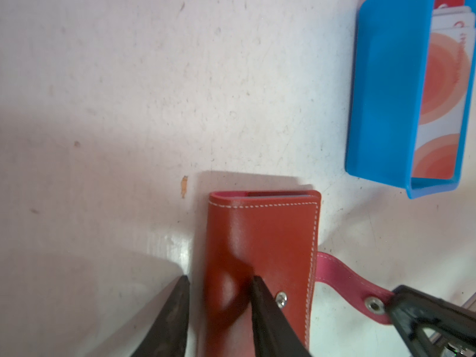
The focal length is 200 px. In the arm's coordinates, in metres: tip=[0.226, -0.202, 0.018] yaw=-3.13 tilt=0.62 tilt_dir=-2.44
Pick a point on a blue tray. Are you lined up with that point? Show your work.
Blue tray: pixel (393, 35)
Where the gripper would land if lowered straight down: (218, 291)
Offset right in the image ≈ 0.106 m
Offset up in the image ≈ 0.126 m
Image right, in the arm's axes = (cos(yaw), sin(yaw)) = (cos(-3.13), sin(-3.13)) = (-1.000, -0.012)
Image up, in the arm's axes = (-sin(yaw), cos(yaw)) = (0.012, -1.000)
Move = offset right × image right + offset up × image up = 0.106 × (-1.000, -0.012) + 0.126 × (0.012, -1.000) = (-0.104, -0.127) m
New position = tip + move = (0.226, -0.202) + (-0.104, -0.127) = (0.122, -0.329) m
Distance to move = √((-0.104)² + (-0.127)²) = 0.164 m
Lined up (within 0.02 m)? 0.164 ≥ 0.02, so no
